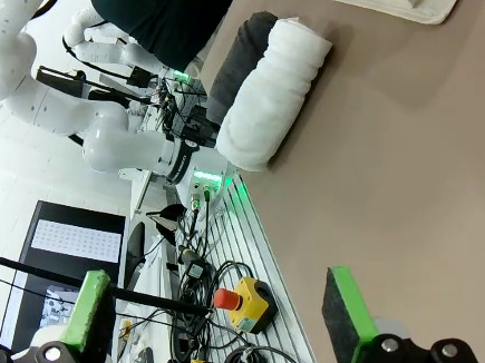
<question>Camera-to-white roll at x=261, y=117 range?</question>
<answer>51.9 cm</answer>
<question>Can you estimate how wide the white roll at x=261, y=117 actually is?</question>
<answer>8.3 cm</answer>
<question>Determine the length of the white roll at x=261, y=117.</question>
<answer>20.6 cm</answer>
